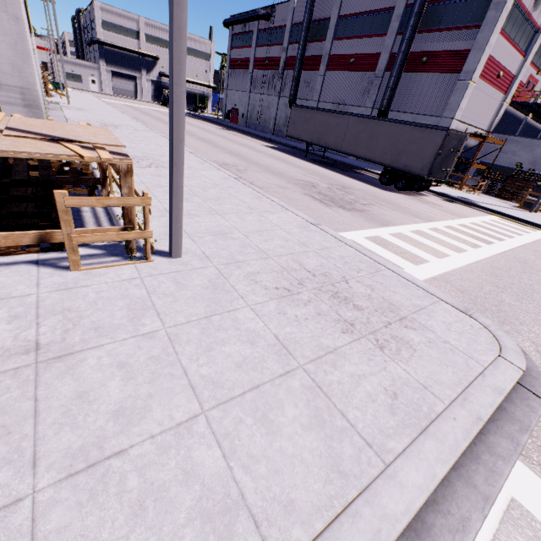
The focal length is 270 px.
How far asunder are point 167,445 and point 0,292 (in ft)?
10.00

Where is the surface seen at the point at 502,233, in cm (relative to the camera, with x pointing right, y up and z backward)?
(1095, 174, -1277)

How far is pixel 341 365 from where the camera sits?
11.3ft

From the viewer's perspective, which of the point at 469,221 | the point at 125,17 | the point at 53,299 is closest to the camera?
the point at 53,299

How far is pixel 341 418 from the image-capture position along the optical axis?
281 centimetres

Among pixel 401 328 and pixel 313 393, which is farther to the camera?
pixel 401 328

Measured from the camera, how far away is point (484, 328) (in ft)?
15.8

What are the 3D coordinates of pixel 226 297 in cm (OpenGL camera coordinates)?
(-69, -43, -420)

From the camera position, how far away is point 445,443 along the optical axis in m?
2.75

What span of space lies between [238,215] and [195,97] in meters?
69.6

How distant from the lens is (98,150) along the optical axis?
3947 millimetres

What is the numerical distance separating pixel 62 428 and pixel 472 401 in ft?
14.2

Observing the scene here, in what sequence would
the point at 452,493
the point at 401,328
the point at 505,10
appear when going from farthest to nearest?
1. the point at 505,10
2. the point at 401,328
3. the point at 452,493

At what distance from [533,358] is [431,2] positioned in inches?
1174

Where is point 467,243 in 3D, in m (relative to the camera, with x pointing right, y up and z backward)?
(7.45, 1.01, -10.21)

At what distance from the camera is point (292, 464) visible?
2.35m

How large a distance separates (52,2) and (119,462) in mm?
33235

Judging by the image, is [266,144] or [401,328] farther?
[266,144]

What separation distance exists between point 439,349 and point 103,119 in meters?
24.9

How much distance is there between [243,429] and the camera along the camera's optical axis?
2.52 metres

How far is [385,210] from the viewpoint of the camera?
12.4m

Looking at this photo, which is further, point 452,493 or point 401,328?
point 401,328

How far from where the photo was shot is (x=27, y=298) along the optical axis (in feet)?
11.3
